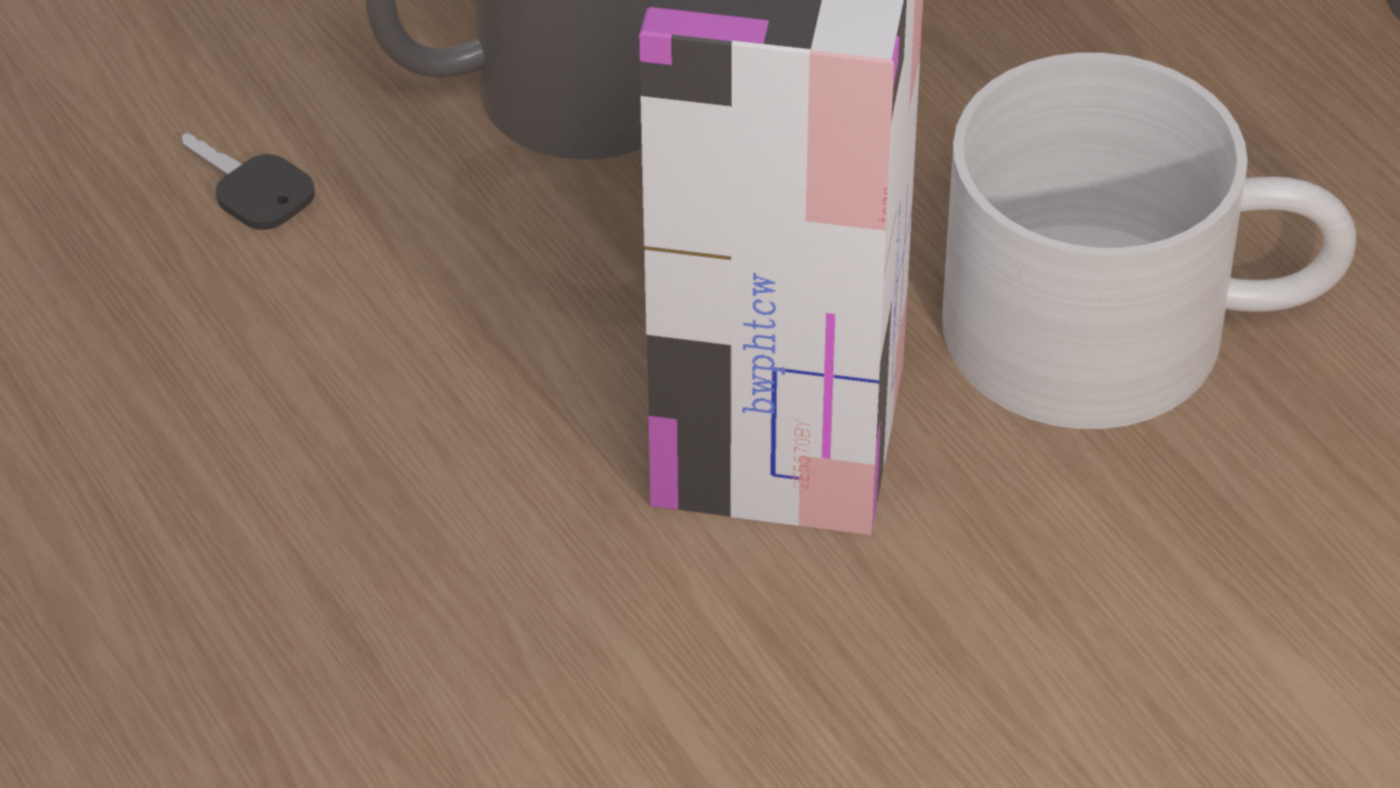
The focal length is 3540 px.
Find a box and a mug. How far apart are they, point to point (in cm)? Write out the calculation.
Box: at (776, 251), depth ≈ 98.1 cm
Mug: at (1107, 188), depth ≈ 113.3 cm
Offset in the image plane ≈ 11.2 cm
Depth offset = 113.3 − 98.1 = 15.2 cm
Total distance = √(offset in the image plane² + depth offset²) = √(11.2² + 15.2²) = 18.9 cm
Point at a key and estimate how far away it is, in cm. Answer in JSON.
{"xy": [256, 186], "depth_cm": 116.2}
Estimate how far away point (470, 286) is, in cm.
113.6
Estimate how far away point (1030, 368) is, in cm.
108.0
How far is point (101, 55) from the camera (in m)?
1.21
